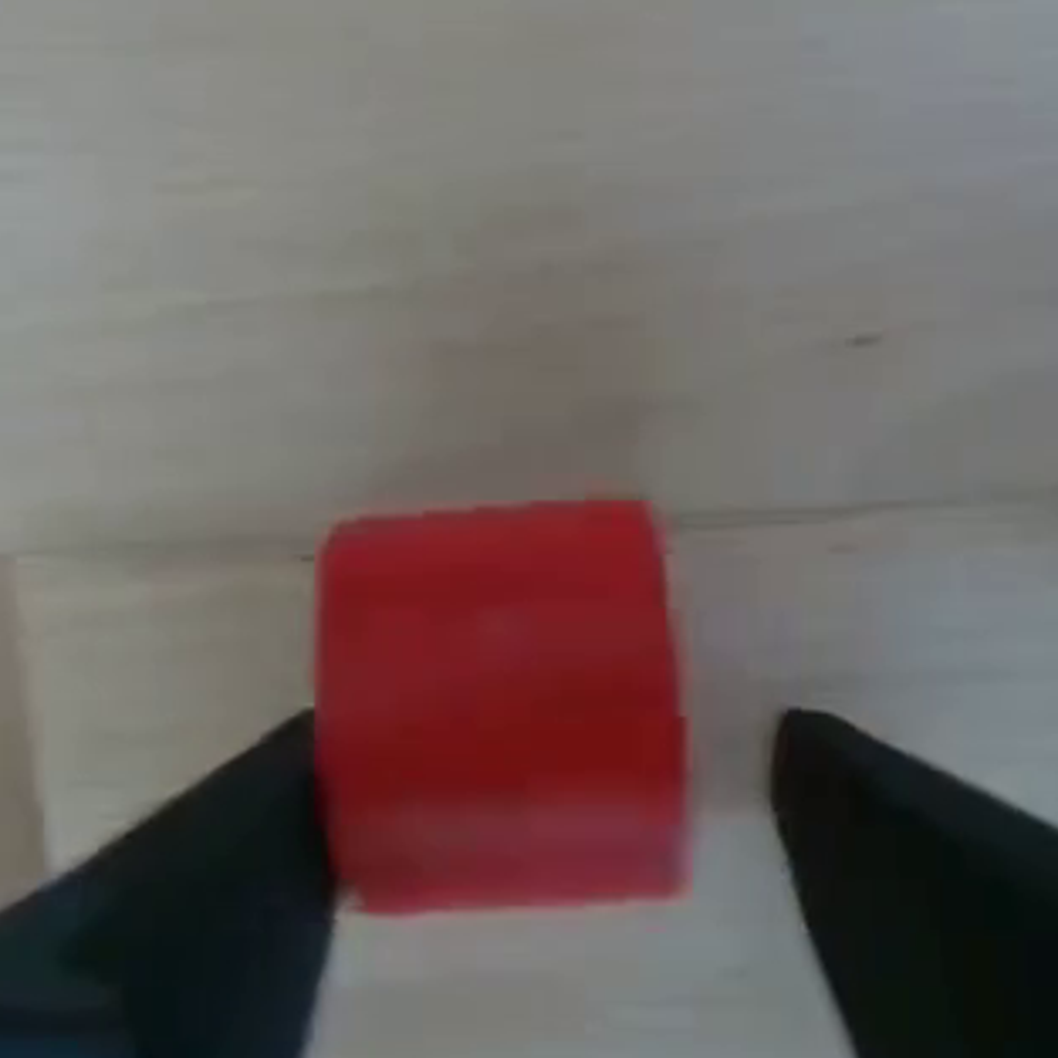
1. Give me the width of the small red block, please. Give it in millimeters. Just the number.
27
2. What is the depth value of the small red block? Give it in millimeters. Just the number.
81
